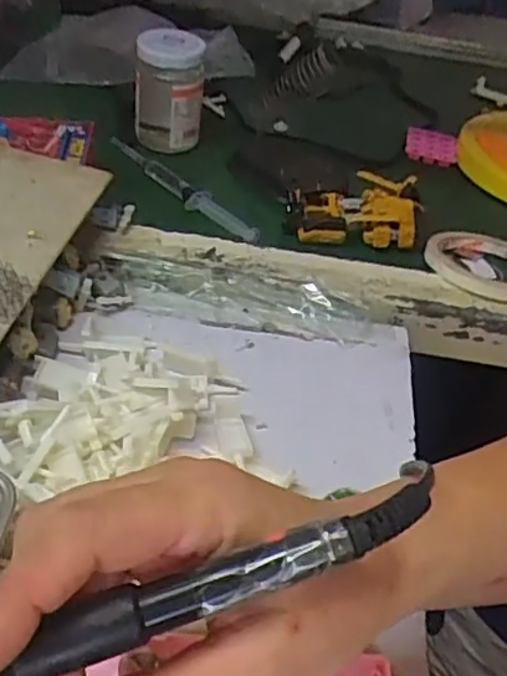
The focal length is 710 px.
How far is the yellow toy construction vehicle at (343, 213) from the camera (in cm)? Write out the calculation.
Edge pixels: (289, 200), (422, 211)
Real size ≈ 11.2 cm
Apparent size = sqrt((422 - 289)^2 + (211 - 200)^2) = 133 px
Distance from the camera = focal length * real size / apparent size = 710 * 11.2 / 133 = 59.8 cm
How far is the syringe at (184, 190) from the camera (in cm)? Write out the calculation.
Edge pixels: (111, 142), (259, 236)
Real size ≈ 15.3 cm
Apparent size = sqrt((259 - 111)^2 + (236 - 142)^2) = 175 px
Distance from the camera = focal length * real size / apparent size = 710 * 15.3 / 175 = 62.1 cm
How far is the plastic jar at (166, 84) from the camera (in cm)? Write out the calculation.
Edge pixels: (172, 28), (168, 154)
Real size ≈ 11.8 cm
Apparent size = sqrt((172 - 168)^2 + (154 - 28)^2) = 126 px
Distance from the camera = focal length * real size / apparent size = 710 * 11.8 / 126 = 66.5 cm
